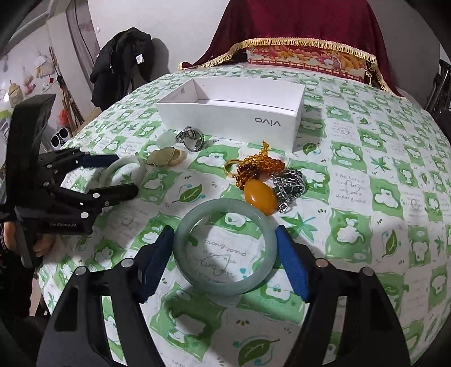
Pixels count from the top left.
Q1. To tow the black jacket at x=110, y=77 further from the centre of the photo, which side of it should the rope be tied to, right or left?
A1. left

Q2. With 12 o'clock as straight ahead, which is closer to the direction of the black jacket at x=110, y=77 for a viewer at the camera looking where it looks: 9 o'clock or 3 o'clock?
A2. 9 o'clock

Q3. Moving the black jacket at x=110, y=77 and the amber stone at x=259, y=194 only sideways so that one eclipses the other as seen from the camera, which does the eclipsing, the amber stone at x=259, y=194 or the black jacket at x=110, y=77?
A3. the amber stone

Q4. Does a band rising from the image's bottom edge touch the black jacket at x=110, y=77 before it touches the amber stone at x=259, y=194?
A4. no

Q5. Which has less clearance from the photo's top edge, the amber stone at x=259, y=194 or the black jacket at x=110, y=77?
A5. the black jacket

